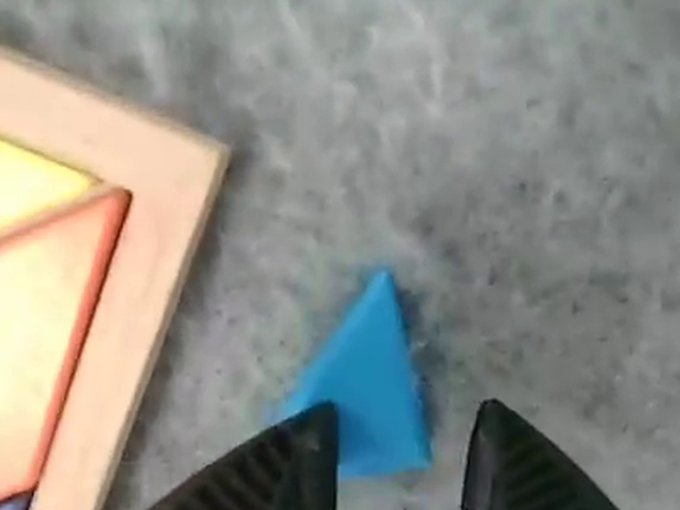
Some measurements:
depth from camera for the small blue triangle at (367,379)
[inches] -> 5 inches
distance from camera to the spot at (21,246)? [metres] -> 0.11 metres
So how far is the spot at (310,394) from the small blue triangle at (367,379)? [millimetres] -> 10 millimetres
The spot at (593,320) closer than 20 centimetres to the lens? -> yes
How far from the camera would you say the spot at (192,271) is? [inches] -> 5 inches
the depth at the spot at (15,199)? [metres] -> 0.11 metres
